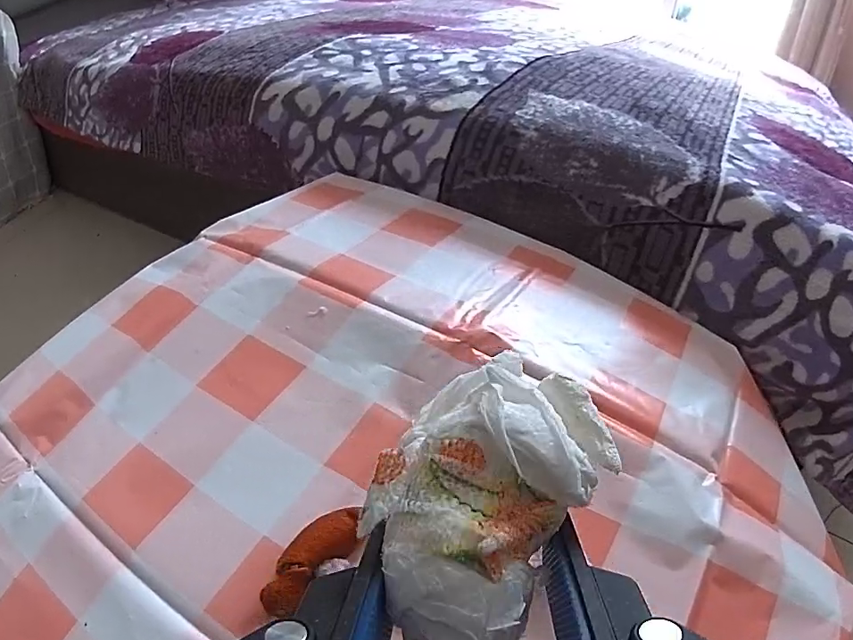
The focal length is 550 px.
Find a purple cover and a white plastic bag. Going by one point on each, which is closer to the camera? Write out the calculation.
Purple cover: at (718, 186), depth: about 45.2 cm
White plastic bag: at (491, 468), depth: about 11.0 cm
Comparison: 11.0 < 45.2
Closer: white plastic bag
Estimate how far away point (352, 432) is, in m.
0.332
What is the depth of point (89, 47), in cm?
74.9
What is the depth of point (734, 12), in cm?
174.9
